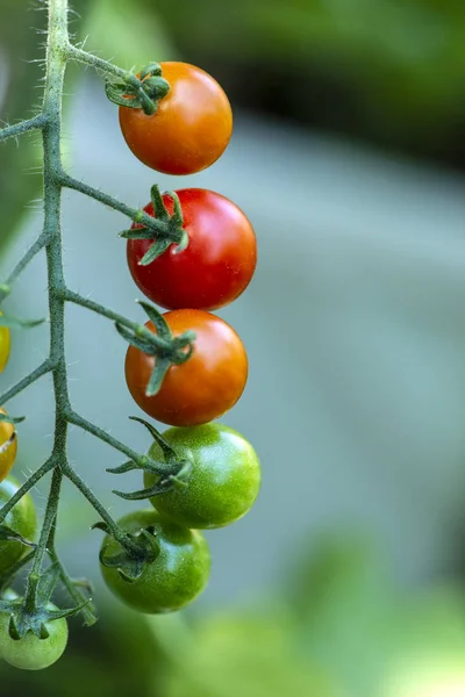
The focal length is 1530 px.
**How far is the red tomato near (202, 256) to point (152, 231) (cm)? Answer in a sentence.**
It comes to 1.9 centimeters.

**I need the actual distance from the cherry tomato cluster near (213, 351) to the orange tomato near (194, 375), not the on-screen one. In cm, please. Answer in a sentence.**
It's about 0.7 centimeters.

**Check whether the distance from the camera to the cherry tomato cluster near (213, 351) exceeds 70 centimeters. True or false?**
False

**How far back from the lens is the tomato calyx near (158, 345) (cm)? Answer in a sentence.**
The tomato calyx near (158, 345) sits about 30.7 centimeters away.

